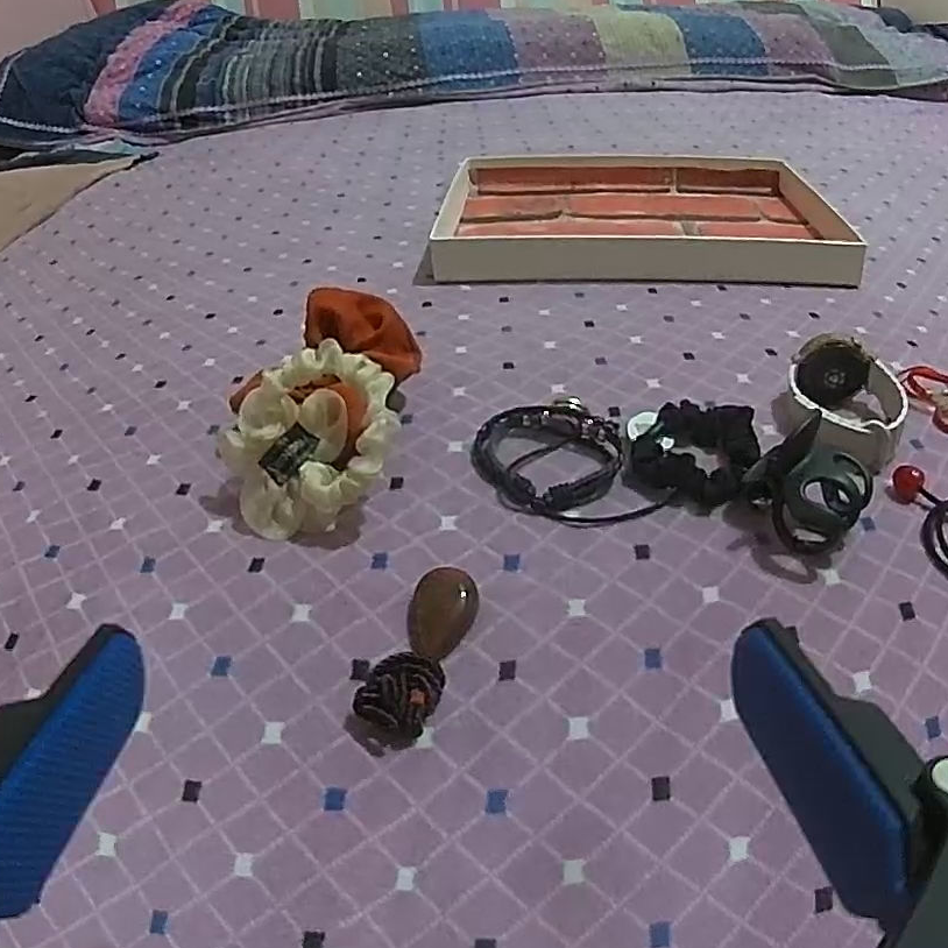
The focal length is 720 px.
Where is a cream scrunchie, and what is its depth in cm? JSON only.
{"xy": [305, 504], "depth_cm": 30.6}
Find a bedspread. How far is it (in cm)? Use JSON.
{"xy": [545, 931], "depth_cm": 17.1}
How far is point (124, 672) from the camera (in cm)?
10.1
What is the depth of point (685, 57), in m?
1.168
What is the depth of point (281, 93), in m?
1.219
